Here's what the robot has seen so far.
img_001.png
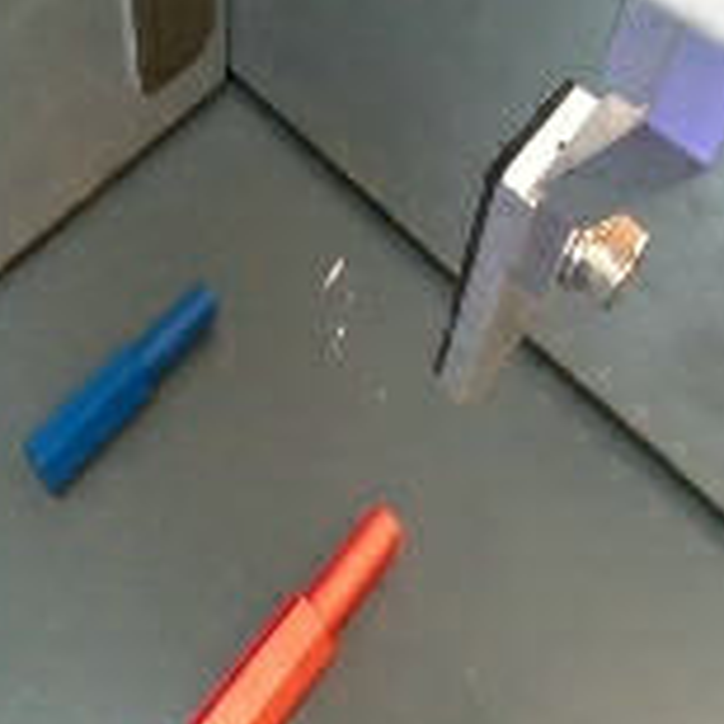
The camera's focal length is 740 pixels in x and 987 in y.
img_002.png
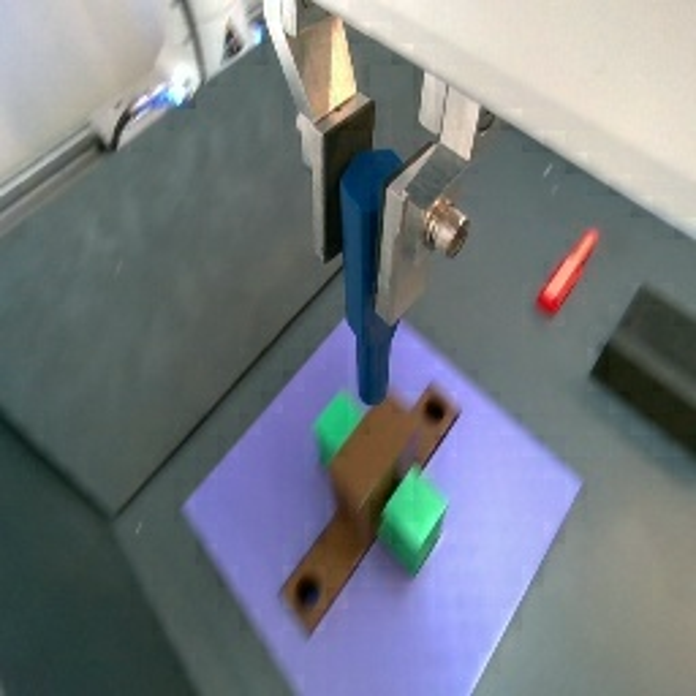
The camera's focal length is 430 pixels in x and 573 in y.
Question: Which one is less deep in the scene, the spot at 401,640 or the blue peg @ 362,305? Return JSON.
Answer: {"value": "blue peg @ 362,305"}

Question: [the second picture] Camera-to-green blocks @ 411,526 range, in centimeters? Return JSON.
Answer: {"value_cm": 28}

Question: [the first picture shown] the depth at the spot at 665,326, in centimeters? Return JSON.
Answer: {"value_cm": 34}

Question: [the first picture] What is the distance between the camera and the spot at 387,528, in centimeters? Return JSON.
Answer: {"value_cm": 30}

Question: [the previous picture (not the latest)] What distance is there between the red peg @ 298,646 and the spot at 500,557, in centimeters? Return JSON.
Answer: {"value_cm": 10}

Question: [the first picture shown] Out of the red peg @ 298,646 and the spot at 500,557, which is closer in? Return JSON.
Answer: {"value": "red peg @ 298,646"}

